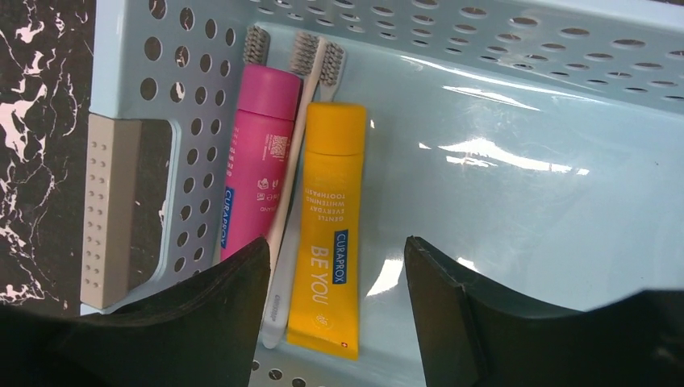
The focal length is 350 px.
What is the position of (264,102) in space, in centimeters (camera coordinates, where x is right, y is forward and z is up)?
(-3.7, 16.5, 4.5)

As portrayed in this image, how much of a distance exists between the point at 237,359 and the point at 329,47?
141mm

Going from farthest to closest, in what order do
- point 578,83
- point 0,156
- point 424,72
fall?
point 0,156 > point 424,72 > point 578,83

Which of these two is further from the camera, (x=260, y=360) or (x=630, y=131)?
(x=260, y=360)

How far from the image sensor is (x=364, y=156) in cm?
18.9

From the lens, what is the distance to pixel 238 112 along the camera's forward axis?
0.170 m

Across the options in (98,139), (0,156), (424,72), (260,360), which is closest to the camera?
(98,139)

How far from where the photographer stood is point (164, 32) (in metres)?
0.130

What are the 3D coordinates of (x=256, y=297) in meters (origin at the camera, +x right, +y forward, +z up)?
(-0.030, 0.120, -0.035)

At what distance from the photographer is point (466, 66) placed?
0.169 meters

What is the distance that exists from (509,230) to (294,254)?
119 mm

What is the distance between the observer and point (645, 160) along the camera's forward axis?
6.41 inches

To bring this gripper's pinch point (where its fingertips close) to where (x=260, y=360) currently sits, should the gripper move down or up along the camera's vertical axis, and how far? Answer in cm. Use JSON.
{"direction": "down", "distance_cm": 8.2}

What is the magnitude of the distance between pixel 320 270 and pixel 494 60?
12.9 centimetres

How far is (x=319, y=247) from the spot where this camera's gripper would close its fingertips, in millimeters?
31

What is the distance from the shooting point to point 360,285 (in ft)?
0.672

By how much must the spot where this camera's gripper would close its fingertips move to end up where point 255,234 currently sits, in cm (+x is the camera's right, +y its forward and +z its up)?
(-3.7, 3.0, -0.1)

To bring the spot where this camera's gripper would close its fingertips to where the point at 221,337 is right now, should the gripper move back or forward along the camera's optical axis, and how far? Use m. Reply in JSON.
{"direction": "back", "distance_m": 0.062}

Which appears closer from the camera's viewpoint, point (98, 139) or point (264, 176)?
point (98, 139)

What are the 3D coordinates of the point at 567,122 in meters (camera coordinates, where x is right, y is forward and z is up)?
(0.108, 0.166, 0.035)

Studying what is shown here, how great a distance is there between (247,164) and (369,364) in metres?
0.141

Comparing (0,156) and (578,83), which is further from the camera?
(0,156)

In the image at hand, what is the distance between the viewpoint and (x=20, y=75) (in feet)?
0.737

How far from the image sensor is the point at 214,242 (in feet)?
0.674

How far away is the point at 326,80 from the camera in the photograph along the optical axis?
0.581 ft

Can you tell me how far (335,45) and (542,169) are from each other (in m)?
0.119

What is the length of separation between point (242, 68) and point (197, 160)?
2.16 inches
